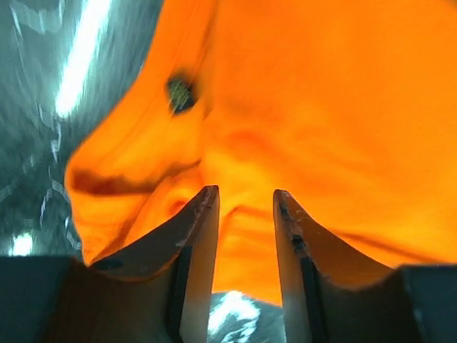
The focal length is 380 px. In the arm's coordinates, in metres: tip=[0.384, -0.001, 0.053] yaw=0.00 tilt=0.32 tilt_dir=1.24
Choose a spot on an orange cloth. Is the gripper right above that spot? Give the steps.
Orange cloth: at (357, 94)
Spot straight below the gripper: (238, 149)
Offset right in the image ≈ 0.054 m
Offset up in the image ≈ 0.025 m
Image right, in the arm's axes = (cos(yaw), sin(yaw)) = (cos(0.00), sin(0.00)) = (1.000, 0.000)
Image up, in the arm's axes = (-sin(yaw), cos(yaw)) = (0.000, 1.000)
Move = offset right · image right + offset up · image up = 0.054 · (1.000, 0.000) + 0.025 · (0.000, 1.000) = (0.054, 0.025) m
Goal = tip + move = (0.384, -0.001) + (0.054, 0.025) = (0.438, 0.024) m
Distance to move = √(0.054² + 0.025²) = 0.060 m
Lined up (within 0.02 m)? 0.060 ≥ 0.02, so no
